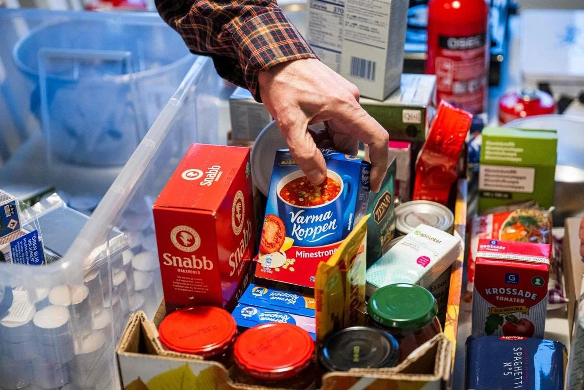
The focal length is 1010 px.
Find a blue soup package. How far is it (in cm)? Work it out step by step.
Pixel: (268, 316)
Opposite edges: (231, 313), (316, 325)
Apparent size = √((316 - 231)² + (325 - 313)²) = 86 px
Physical size ≈ 8.6 cm
Distance from the camera = focal length × physical size / apparent size = 1010 × 8.6 / 86 = 101.0 cm
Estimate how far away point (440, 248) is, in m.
1.106
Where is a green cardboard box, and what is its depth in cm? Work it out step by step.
Pixel: (517, 166)
Opposite edges: (478, 202), (555, 131)
Apparent size = √((555 - 478)² + (202 - 131)²) = 105 px
Physical size ≈ 13.6 cm
Distance from the camera = focal length × physical size / apparent size = 1010 × 13.6 / 105 = 130.8 cm
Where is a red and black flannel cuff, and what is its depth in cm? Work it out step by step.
Pixel: (266, 46)
Opposite edges: (241, 67), (292, 24)
Apparent size = √((292 - 241)² + (67 - 24)²) = 67 px
Physical size ≈ 7.2 cm
Distance from the camera = focal length × physical size / apparent size = 1010 × 7.2 / 67 = 108.5 cm
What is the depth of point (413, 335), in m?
0.994
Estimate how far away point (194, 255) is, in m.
1.002
